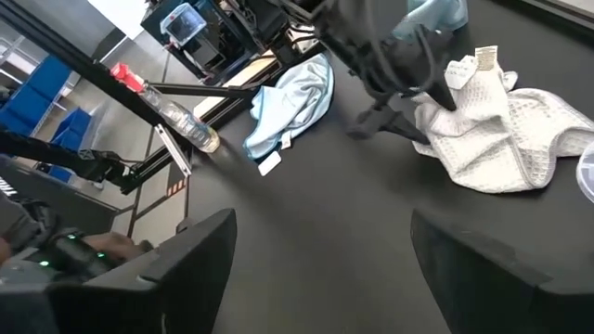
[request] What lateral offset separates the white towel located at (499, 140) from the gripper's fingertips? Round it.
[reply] Right: 0.22m
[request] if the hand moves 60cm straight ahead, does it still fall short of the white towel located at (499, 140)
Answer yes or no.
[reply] No
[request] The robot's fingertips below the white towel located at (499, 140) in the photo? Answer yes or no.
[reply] Yes
